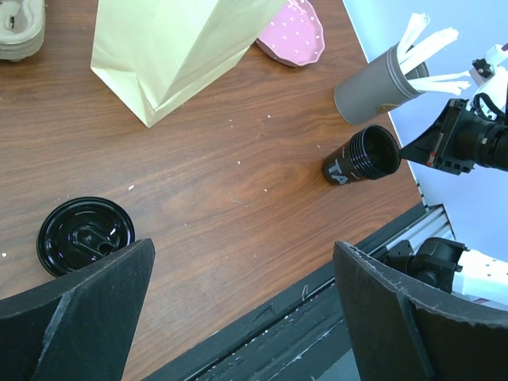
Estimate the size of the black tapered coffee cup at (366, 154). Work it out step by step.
Real span ~ 13.6 cm
Opposite edges: (323, 172), (396, 143)
Apparent span = sqrt((396 - 323)**2 + (172 - 143)**2) = 79 px
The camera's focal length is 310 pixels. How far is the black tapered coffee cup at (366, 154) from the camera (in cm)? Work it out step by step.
Depth = focal length * real span / apparent span = 310 * 13.6 / 79 = 53.4 cm
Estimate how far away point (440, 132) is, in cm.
43.2
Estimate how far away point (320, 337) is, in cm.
51.0
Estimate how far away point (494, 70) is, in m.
0.40
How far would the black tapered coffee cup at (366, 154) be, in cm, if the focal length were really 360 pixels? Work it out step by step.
Depth = focal length * real span / apparent span = 360 * 13.6 / 79 = 62.0 cm
